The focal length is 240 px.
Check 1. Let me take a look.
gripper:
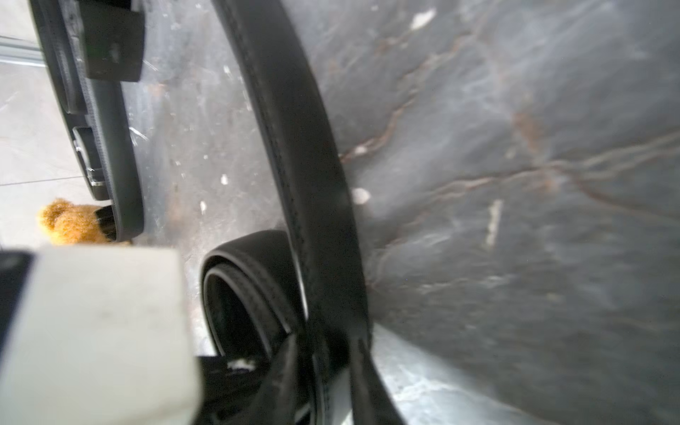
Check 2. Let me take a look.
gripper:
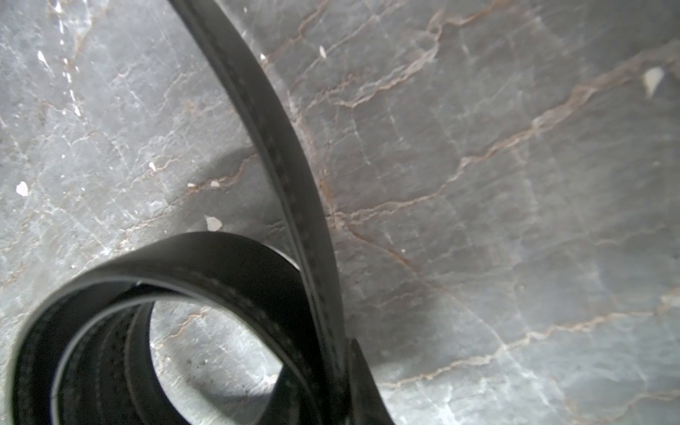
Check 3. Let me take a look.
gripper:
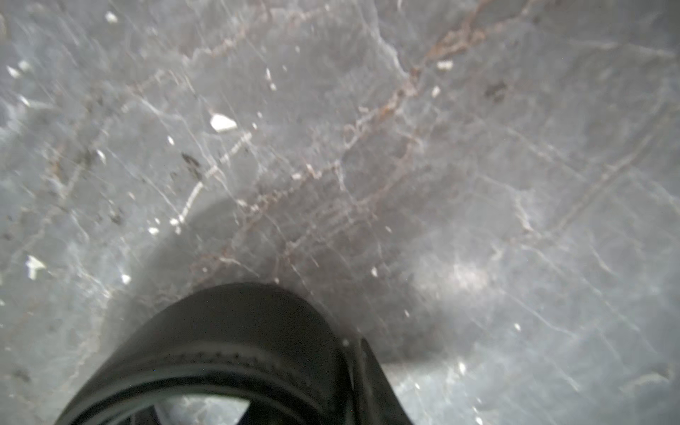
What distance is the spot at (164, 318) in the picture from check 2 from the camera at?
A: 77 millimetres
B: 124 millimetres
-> B
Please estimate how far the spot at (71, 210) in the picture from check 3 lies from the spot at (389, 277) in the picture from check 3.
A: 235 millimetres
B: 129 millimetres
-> B
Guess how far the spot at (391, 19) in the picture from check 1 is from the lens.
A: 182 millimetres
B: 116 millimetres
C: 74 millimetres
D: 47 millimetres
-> C
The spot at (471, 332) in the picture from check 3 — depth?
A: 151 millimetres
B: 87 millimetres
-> B
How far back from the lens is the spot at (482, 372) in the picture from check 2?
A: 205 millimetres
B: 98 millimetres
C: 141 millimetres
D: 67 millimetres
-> B
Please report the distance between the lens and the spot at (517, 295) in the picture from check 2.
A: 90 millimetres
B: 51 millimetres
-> A
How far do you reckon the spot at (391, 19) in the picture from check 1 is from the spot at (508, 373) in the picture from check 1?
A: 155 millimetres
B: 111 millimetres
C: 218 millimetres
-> B
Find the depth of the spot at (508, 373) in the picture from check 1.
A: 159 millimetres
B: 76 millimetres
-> B
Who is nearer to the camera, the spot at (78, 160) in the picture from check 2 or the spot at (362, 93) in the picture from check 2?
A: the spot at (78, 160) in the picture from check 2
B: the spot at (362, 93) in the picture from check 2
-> B
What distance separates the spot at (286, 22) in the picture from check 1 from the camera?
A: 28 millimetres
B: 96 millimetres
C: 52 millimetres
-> B
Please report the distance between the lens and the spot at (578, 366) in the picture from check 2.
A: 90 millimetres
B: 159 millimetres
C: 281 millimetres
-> A
